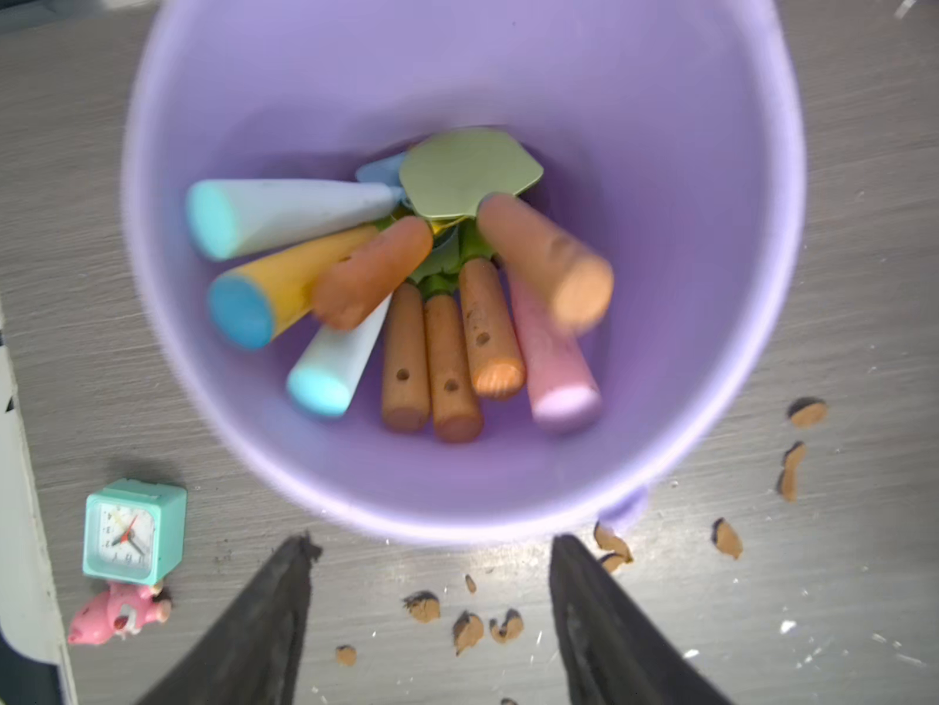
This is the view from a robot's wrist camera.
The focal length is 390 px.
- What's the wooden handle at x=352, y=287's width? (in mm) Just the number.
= 21
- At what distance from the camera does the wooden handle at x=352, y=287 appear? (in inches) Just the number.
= 5.5
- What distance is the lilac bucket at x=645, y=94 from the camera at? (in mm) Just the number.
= 151
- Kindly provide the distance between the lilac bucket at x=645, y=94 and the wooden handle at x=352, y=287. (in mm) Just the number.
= 132
